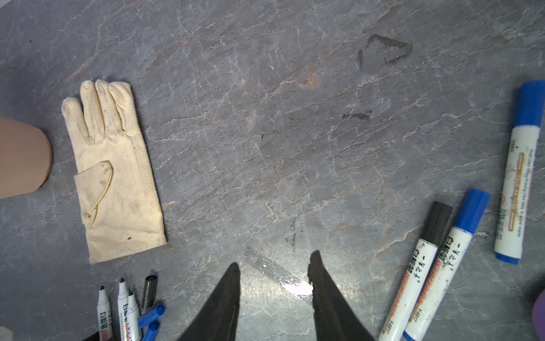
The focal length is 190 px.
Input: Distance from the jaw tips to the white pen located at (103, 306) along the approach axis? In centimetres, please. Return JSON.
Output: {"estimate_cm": 10.1}
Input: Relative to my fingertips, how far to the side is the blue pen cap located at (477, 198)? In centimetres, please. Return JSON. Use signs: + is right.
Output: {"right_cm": 16.7}
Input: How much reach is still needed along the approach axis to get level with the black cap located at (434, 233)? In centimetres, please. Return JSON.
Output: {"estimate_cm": 5.8}
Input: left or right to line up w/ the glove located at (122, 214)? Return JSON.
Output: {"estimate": "left"}
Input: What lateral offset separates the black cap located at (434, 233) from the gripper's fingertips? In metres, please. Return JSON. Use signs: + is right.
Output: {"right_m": 0.137}
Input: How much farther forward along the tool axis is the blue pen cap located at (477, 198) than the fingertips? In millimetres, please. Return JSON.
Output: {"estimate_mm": 65}
